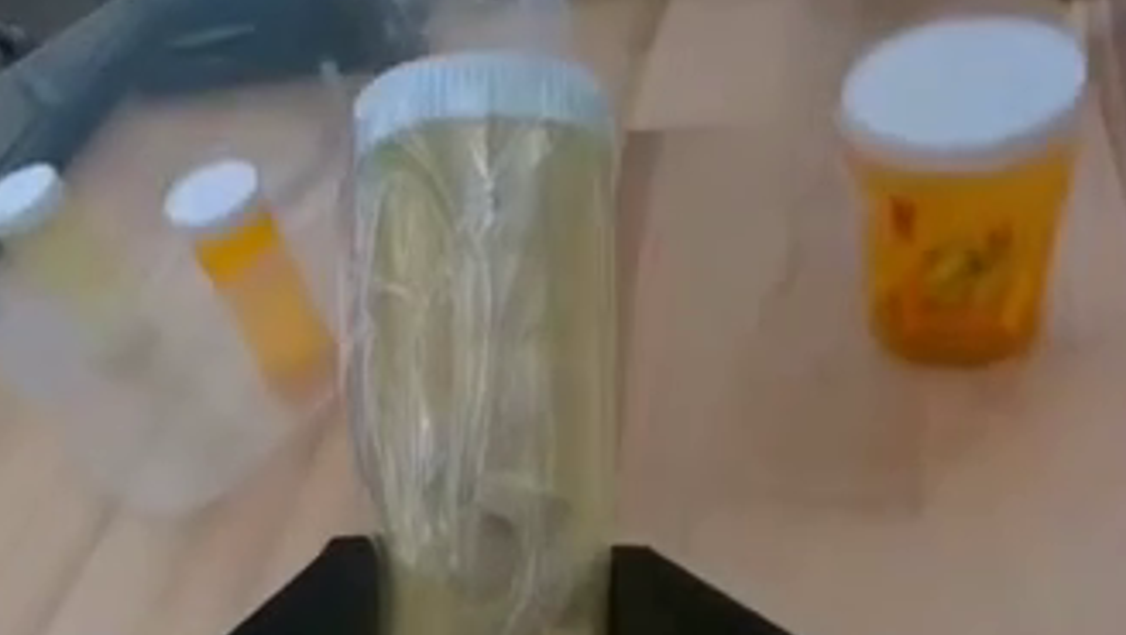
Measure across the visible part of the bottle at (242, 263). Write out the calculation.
Real span ≈ 7.2 cm
Endpoints: (199, 168), (306, 402)
Span in pixels = √((306 - 199)² + (402 - 168)²) = 257 px
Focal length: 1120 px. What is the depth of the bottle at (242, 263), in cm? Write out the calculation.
Depth = focal length · real span / span in pixels = 1120 · 7.2 / 257 = 31.4 cm
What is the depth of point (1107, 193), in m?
0.280
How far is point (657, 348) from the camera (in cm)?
29.3
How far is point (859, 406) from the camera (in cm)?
25.9
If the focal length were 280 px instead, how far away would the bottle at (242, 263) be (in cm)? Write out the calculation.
Depth = focal length · real span / span in pixels = 280 · 7.2 / 257 = 7.8 cm
